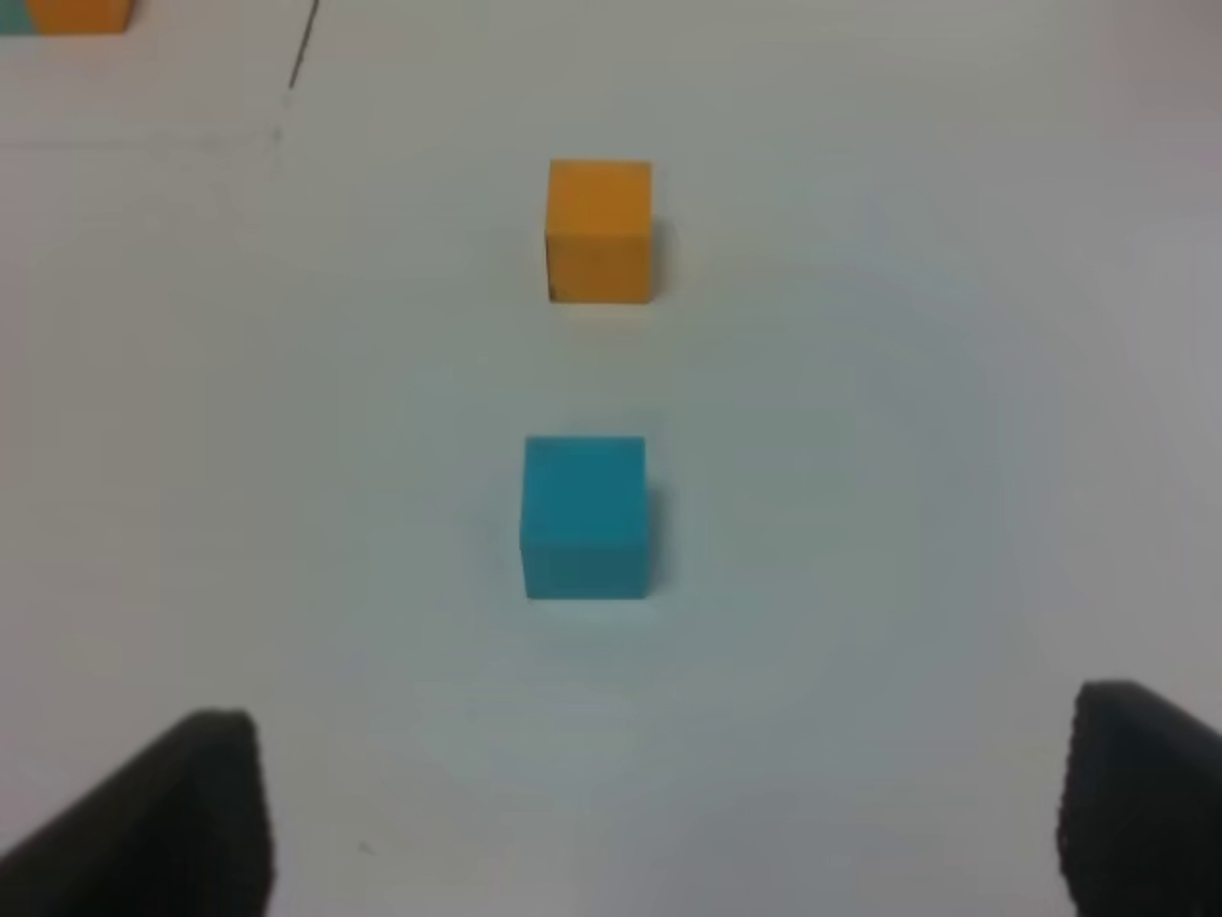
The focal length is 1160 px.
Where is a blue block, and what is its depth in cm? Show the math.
Location: (583, 486)
Edges: (585, 438), (585, 597)
Apparent size = 597 - 438 = 159 px
True size ≈ 5.5 cm
Distance = focal length · true size / apparent size = 1160 · 5.5 / 159 = 40.1 cm
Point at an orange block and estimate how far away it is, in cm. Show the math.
Location: (600, 201)
Edges: (599, 161), (599, 302)
Apparent size = 302 - 161 = 141 px
True size ≈ 5.6 cm
Distance = focal length · true size / apparent size = 1160 · 5.6 / 141 = 46.1 cm
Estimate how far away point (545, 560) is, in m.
0.381
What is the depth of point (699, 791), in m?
0.366
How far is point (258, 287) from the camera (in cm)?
49.0
